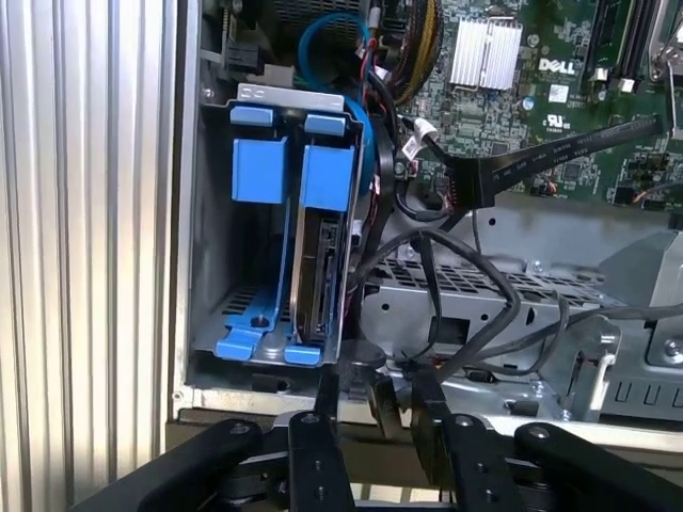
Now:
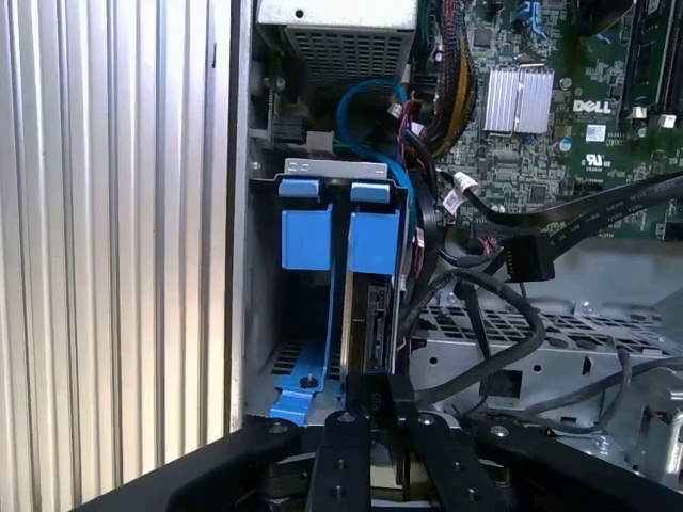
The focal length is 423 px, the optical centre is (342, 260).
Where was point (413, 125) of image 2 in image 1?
[378, 69]
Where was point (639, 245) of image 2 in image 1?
[591, 209]
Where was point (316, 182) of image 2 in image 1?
[270, 111]
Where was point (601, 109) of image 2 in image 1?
[565, 69]
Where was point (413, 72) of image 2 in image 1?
[383, 16]
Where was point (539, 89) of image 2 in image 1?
[507, 43]
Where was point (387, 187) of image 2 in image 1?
[343, 120]
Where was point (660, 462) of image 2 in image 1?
[585, 400]
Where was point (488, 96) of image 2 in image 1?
[456, 47]
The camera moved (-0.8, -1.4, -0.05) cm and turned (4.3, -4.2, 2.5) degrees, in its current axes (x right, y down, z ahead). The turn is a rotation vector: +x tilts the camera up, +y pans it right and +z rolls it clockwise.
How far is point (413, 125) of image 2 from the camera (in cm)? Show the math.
Match in image 1: (378, 69)
Lens distortion: small
Corrected for the turn = (378, 69) rotated by (-4.3, 4.2, -2.5) degrees = (400, 103)
Parallax in y = 103 - 125 = -22 px
Pixels from centre = 103 - 260 = -157 px
Depth = (focal length * move down - pixels from centre * move ahead) / parallax = (423 * (-1.4) - (-157) * (-0.05)) / (-22) = (-592.2 - 7.85) / (-22) = -600.05 / (-22) = 27.3 cm
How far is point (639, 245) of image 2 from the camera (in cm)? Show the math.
Match in image 1: (591, 209)
Lens distortion: small
Corrected for the turn = (591, 209) rotated by (-4.3, 4.2, -2.5) degrees = (631, 227)
Parallax in y = 227 - 245 = -18 px
Pixels from centre = 227 - 260 = -33 px
Depth = (focal length * move down - pixels from centre * move ahead) / parallax = (423 * (-1.4) - (-33) * (-0.05)) / (-18) = (-592.2 - 1.65) / (-18) = -593.85 / (-18) = 33.0 cm
